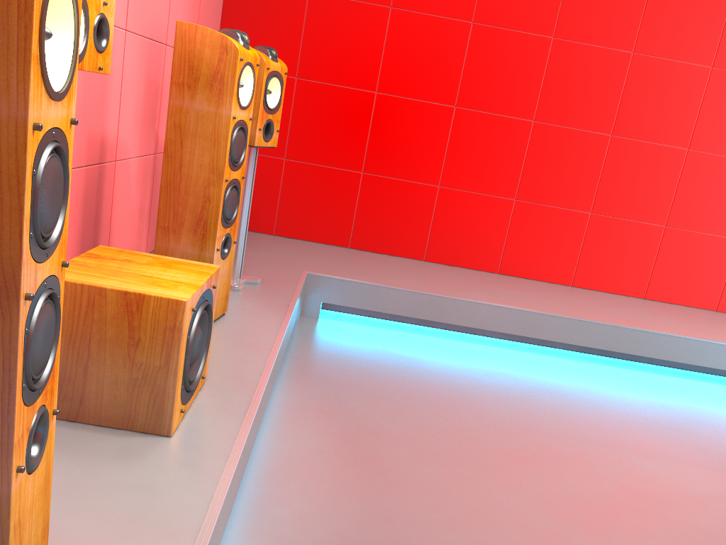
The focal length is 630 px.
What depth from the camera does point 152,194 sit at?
3.06 metres

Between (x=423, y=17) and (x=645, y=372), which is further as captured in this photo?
(x=423, y=17)

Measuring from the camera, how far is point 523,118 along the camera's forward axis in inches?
155

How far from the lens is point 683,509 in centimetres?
215

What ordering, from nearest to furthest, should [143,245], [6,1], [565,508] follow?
[6,1] < [565,508] < [143,245]

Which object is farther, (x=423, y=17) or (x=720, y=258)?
(x=720, y=258)

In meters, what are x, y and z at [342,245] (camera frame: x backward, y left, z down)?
(-4.12, 0.14, -0.18)

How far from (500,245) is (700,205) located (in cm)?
130

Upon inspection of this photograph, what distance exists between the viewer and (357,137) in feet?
13.0

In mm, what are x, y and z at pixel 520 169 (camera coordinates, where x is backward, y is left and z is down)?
(-4004, -1005, -657)

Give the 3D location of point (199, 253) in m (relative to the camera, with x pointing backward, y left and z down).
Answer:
(-2.24, 0.58, -0.07)

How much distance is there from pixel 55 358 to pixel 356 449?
1.34 m

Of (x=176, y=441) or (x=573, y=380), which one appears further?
(x=573, y=380)

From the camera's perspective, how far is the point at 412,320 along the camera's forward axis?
11.9ft

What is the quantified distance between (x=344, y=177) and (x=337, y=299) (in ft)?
3.23

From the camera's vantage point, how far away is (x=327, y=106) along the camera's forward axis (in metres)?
3.91

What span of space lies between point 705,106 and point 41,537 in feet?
13.7

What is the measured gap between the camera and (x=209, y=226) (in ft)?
7.26

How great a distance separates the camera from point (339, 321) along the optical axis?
11.3 ft

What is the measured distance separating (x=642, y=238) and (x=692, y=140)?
0.67 metres

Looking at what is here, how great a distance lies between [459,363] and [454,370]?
113 mm

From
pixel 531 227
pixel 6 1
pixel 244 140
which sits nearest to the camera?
pixel 6 1

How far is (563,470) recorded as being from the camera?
2266 mm
